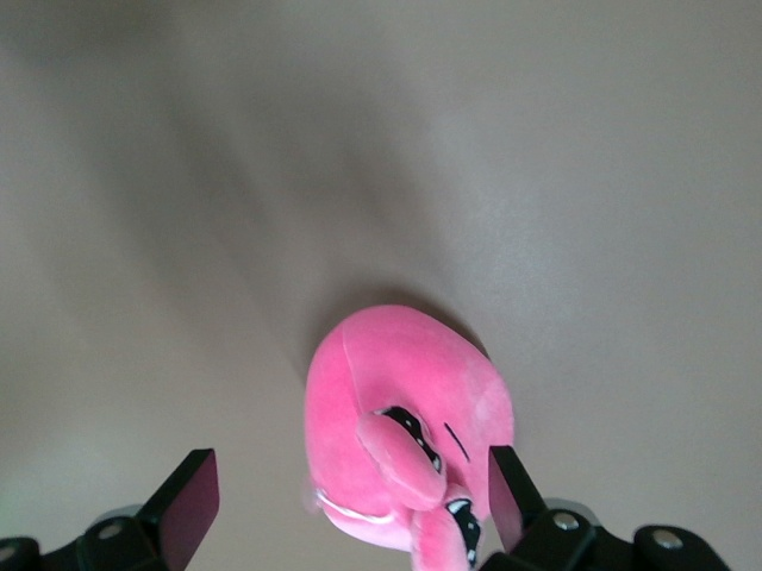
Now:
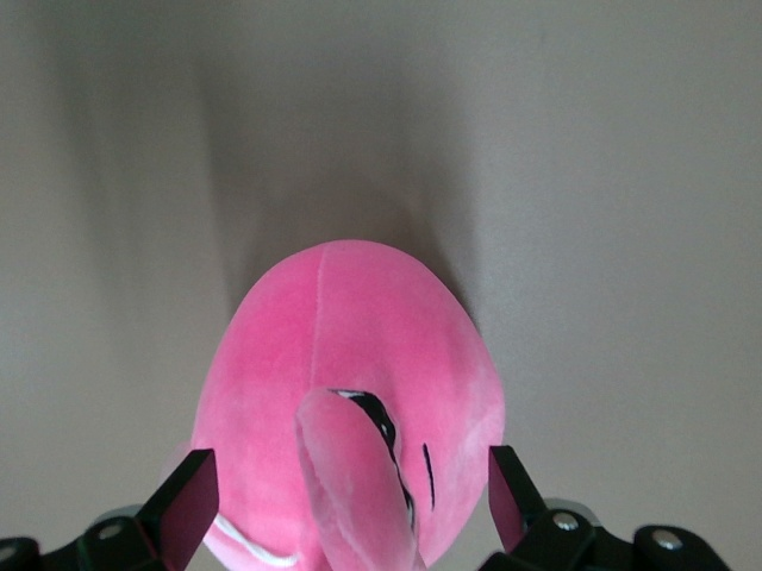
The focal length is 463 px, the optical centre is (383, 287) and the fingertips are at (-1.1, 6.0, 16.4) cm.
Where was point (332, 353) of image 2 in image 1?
[367, 391]
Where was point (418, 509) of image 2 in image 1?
[455, 463]
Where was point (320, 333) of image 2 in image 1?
[357, 382]
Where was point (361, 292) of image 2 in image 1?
[372, 347]
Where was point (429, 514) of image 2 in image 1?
[467, 465]
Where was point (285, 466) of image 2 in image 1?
[365, 465]
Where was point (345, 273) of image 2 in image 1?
[359, 339]
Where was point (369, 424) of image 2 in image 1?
[398, 424]
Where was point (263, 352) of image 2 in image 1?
[330, 405]
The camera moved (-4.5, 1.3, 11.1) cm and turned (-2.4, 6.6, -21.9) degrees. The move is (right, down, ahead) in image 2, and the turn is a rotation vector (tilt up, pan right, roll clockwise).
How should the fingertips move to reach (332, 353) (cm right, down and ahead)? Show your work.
In image 1: (367, 391)
Lens distortion: small
With the camera's turn undone = (367, 391) rotated by (2.4, -6.6, 21.9) degrees = (280, 349)
Shift in x = 280 − 332 = -52 px
Pixels from centre = 280 − 383 = -103 px
Depth = (focal length × move right − pixels from centre × move ahead) ÷ shift = (463 × (-4.5) − (-103) × 11.1) ÷ (-52) = (-2083.5 − (-1143.3)) ÷ (-52) = -940.2 ÷ (-52) = 18.1 cm
Right of the camera = (x − centre x) × depth ÷ focal length = (332 − 383) × 18.1 ÷ 463 = -2.0 cm
Down from the camera = (y − centre y) × depth ÷ focal length = (353 − 287) × 18.1 ÷ 463 = 2.6 cm
Offset = (right, down, depth) − fingertips = (-2.0, 2.6, 18.1) − (-1.1, 6.0, 16.4) = (-0.9, -3.4, 1.7) cm
If I closed now, would that point be between the fingertips? no
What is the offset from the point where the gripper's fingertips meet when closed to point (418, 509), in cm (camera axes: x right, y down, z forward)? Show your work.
In image 1: (455, 463)
Lens distortion: small
With the camera's turn undone = (455, 463) rotated by (2.4, -6.6, 21.9) degrees = (336, 445)
Shift in x = 336 − 418 = -82 px
Pixels from centre = 336 − 383 = -47 px
Depth = (focal length × move right − pixels from centre × move ahead) ÷ shift = (463 × (-4.5) − (-47) × 11.1) ÷ (-82) = (-2083.5 − (-521.7)) ÷ (-82) = -1561.8 ÷ (-82) = 19.0 cm
Right of the camera = (x − centre x) × depth ÷ focal length = (418 − 383) × 19.0 ÷ 463 = 1.4 cm
Down from the camera = (y − centre y) × depth ÷ focal length = (509 − 287) × 19.0 ÷ 463 = 9.1 cm
Offset = (right, down, depth) − fingertips = (1.4, 9.1, 19.0) − (-1.1, 6.0, 16.4) = (2.5, 3.1, 2.6) cm
If I closed now, would that point be between the fingertips? no
